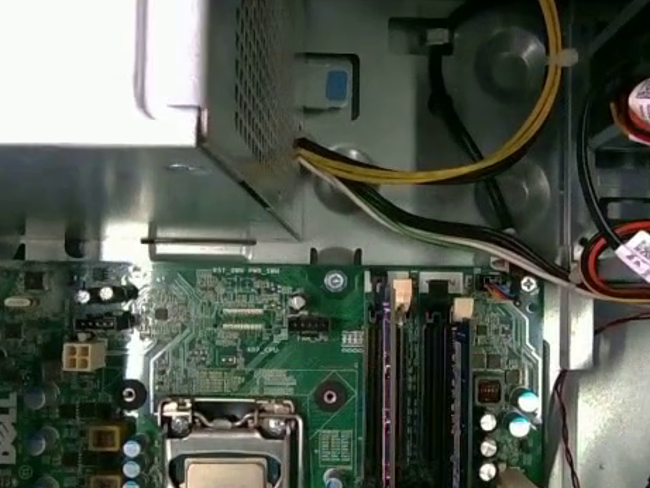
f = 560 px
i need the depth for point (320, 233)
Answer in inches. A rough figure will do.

9 inches

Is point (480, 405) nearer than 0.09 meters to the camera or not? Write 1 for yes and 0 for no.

0

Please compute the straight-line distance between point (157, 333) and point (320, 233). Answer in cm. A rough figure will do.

7 centimeters

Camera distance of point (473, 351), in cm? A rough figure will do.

20 centimeters

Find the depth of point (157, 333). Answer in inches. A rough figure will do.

8 inches

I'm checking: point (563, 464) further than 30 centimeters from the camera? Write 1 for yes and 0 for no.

0

